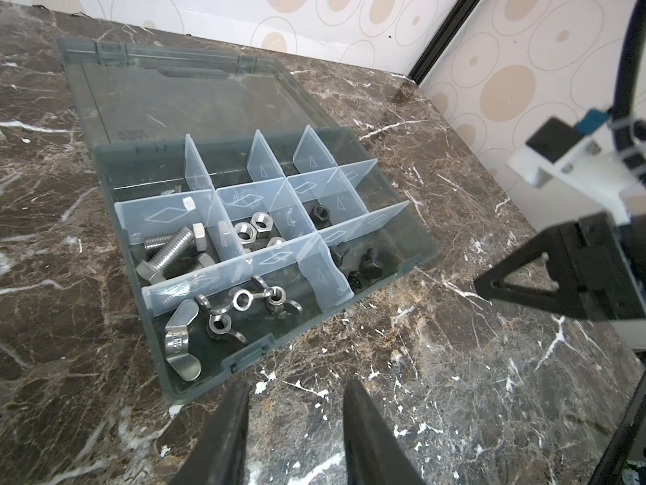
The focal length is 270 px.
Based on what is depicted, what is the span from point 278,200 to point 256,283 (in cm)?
8.7

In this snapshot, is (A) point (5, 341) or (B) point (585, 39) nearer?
(A) point (5, 341)

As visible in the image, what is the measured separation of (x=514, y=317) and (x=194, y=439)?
0.427 metres

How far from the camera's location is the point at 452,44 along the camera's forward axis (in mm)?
717

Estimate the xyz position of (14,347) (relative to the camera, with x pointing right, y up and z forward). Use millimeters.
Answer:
(-205, -65, 159)

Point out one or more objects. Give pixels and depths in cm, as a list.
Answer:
- black nut (320, 213): 33.7 cm

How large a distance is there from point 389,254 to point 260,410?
23.0 centimetres

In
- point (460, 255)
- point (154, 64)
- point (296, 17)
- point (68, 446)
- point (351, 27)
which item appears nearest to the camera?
point (68, 446)

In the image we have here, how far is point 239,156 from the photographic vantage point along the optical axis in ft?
0.977

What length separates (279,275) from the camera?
27.3cm

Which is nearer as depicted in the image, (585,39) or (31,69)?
(31,69)

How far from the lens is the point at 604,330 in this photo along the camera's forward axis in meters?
0.502

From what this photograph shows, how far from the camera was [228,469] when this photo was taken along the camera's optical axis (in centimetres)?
6.6

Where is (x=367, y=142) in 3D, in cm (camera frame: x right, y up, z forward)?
(7.3, 16.2, 47.8)

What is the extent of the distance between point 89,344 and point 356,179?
31.9cm

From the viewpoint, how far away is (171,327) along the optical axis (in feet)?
0.627

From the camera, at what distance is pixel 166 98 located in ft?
1.060

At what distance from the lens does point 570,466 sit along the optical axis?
32.5 centimetres
